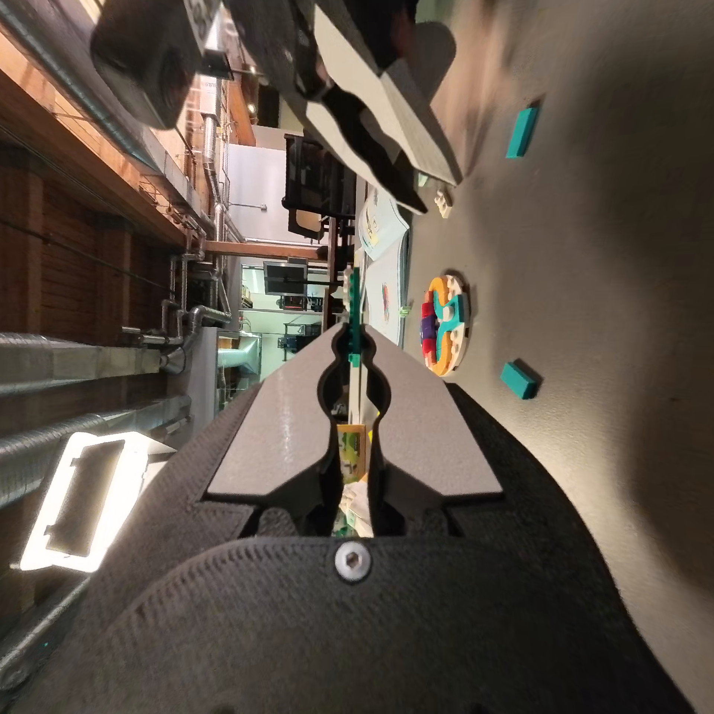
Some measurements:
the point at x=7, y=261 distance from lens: 2.467 meters
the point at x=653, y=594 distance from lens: 0.071 meters
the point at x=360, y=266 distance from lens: 0.565 meters
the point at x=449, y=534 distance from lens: 0.060 meters
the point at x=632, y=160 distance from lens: 0.080 meters
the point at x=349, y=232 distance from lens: 2.218 meters
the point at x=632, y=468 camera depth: 0.076 meters
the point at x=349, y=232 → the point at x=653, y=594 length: 2.364 meters
